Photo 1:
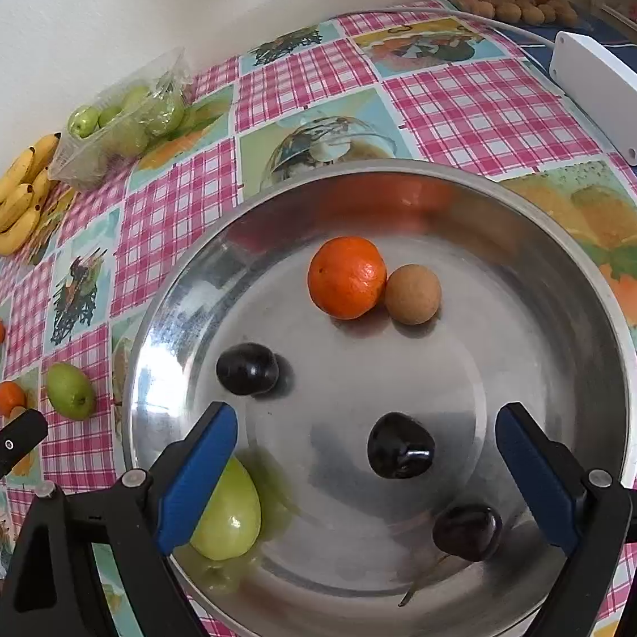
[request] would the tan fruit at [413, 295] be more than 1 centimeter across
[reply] yes
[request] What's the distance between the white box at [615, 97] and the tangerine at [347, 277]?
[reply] about 21.6 centimeters
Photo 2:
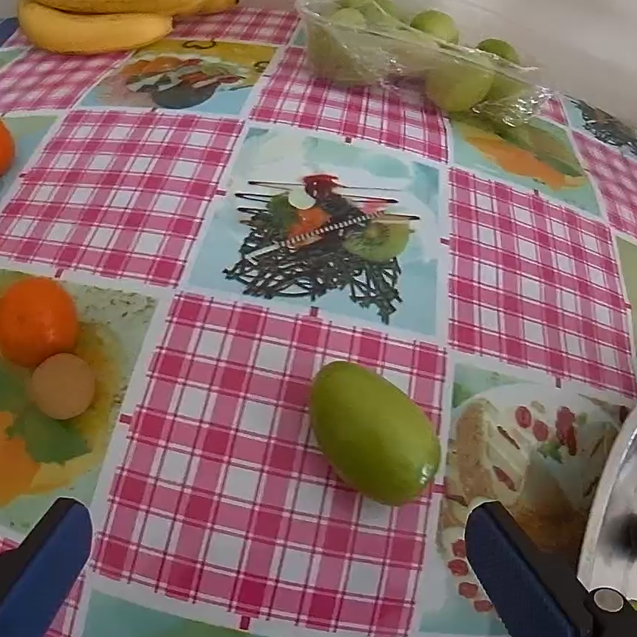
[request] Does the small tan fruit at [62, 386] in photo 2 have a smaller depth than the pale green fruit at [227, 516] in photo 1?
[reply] no
